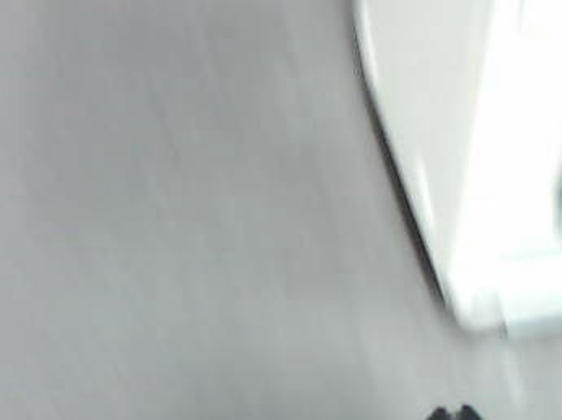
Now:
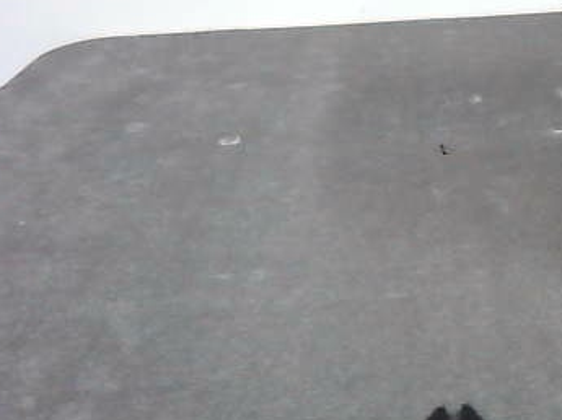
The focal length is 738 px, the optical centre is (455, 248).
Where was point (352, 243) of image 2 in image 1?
[66, 275]
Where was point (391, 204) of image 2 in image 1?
[111, 218]
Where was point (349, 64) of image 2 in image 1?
[60, 6]
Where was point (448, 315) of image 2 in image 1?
[171, 363]
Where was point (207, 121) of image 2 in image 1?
out of view
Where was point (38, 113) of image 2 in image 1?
out of view
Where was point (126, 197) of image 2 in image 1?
out of view
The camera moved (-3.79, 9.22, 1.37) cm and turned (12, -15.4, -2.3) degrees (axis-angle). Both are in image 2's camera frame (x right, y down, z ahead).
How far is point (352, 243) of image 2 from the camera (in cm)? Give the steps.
In image 1: (66, 275)
Lens distortion: small
Corrected for the turn = (66, 275) rotated by (-12, 15.4, 2.3) degrees = (283, 413)
Shift in y = 413 - 243 = 170 px
Pixels from centre = 413 - 248 = 165 px
Depth = (focal length · move down - pixels from centre · move ahead) / shift = (738 · 9.22 - 165 · 1.37) / 170 = (6804.36 - 226.05) / 170 = 6578.31 / 170 = 38.7 cm
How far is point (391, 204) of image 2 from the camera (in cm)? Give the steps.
In image 1: (111, 218)
Lens distortion: small
Corrected for the turn = (111, 218) rotated by (-12, 15.4, 2.3) degrees = (327, 362)
Shift in y = 362 - 204 = 158 px
Pixels from centre = 362 - 248 = 114 px
Depth = (focal length · move down - pixels from centre · move ahead) / shift = (738 · 9.22 - 114 · 1.37) / 158 = (6804.36 - 156.18) / 158 = 6648.18 / 158 = 42.1 cm
